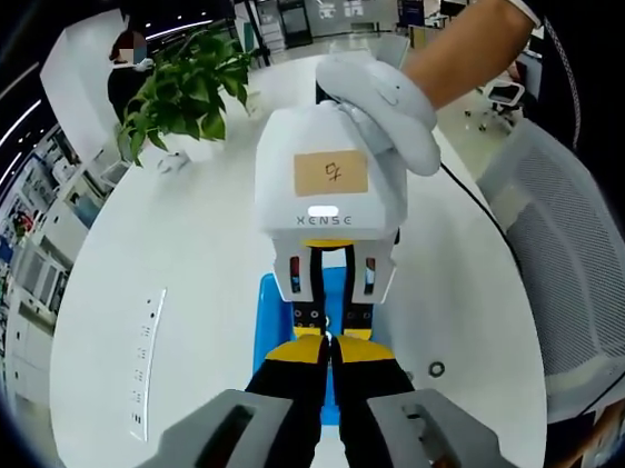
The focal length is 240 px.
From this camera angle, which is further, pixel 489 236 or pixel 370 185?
pixel 489 236

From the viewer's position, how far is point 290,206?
8.0 cm

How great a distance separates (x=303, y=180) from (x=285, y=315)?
24.3 centimetres

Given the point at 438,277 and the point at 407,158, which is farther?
the point at 438,277

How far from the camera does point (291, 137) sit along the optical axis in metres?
0.081

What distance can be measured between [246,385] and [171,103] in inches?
21.53

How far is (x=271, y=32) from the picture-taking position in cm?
443.7

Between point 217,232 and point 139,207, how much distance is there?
0.371 metres

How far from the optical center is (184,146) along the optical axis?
0.560 metres

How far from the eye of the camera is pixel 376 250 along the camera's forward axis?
148 mm

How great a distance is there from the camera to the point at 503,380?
166 mm

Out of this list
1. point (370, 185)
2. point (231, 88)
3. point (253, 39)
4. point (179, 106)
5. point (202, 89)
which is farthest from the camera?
point (253, 39)

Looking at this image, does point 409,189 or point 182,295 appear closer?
point 182,295

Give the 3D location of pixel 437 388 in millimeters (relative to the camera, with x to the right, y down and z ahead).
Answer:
(135, 174, 192)

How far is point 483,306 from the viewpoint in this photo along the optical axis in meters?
0.231

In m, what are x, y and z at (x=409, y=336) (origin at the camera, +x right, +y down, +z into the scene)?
(0.112, 0.120, 0.239)

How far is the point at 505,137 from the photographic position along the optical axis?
4.854 ft

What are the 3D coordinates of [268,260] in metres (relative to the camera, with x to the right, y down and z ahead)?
(-0.066, 0.040, 0.348)

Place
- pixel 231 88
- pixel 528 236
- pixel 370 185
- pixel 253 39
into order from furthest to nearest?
pixel 253 39
pixel 231 88
pixel 528 236
pixel 370 185

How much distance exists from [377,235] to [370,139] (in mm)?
35

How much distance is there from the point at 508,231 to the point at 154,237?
0.738 meters

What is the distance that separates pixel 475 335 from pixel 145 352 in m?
0.489

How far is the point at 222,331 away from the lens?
0.291 meters
